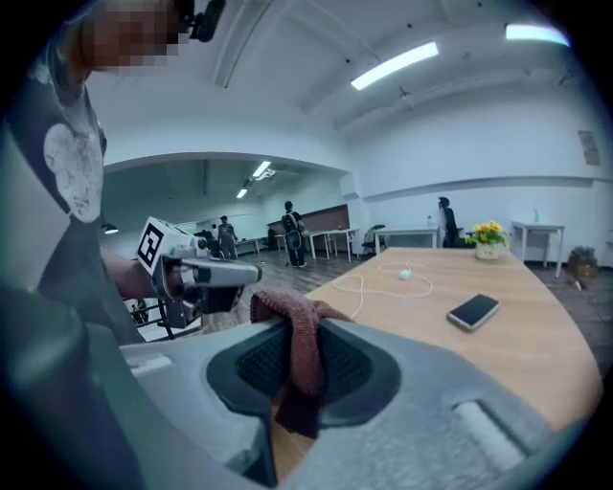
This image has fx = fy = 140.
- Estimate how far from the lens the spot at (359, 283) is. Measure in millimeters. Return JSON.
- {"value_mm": 523}
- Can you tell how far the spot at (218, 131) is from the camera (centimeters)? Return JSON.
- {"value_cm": 144.0}
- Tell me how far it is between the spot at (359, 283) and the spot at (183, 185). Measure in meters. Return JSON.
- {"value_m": 6.558}
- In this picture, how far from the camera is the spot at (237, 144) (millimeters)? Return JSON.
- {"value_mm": 1615}
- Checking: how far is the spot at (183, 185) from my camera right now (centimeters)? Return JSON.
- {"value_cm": 416.7}
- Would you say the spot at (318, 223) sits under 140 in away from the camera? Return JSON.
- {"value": false}
